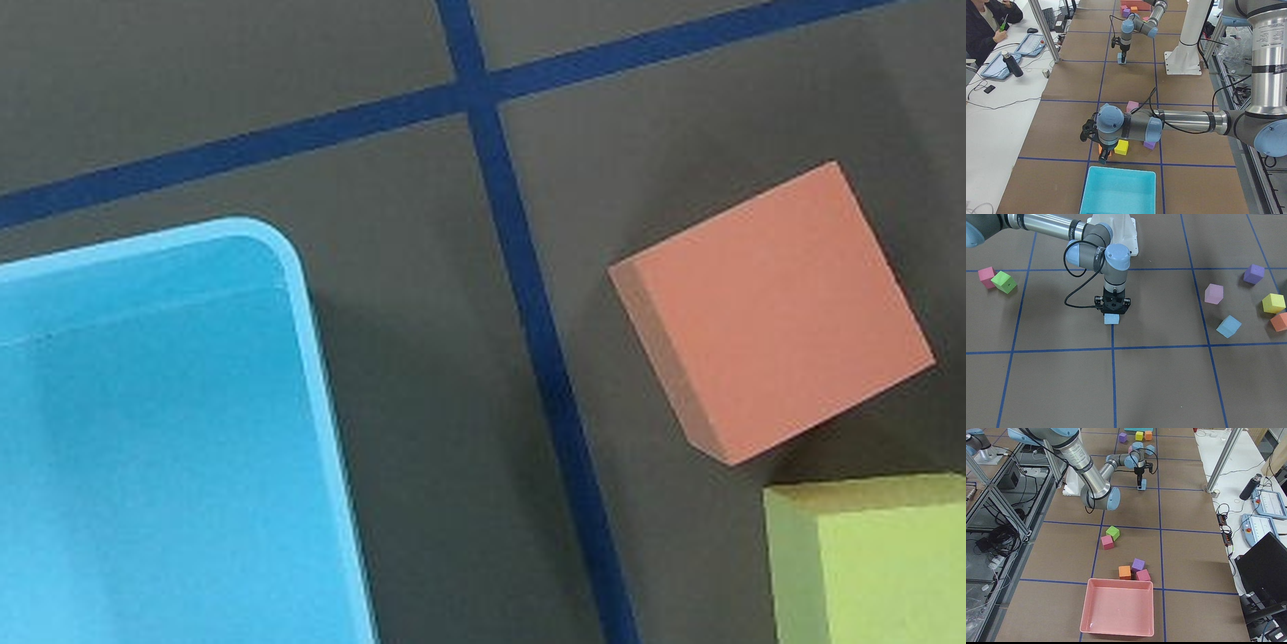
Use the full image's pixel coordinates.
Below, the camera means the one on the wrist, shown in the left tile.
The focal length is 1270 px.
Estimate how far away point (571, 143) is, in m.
0.401
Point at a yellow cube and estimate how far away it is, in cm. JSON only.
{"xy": [918, 618], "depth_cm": 33.1}
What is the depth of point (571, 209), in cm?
39.9
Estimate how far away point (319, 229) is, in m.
0.394
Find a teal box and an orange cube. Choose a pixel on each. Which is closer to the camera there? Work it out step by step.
Teal box: at (269, 322), depth ≈ 38.8 cm
Orange cube: at (770, 311), depth ≈ 34.0 cm
Compare the depths: 34.0 < 38.8
Answer: orange cube
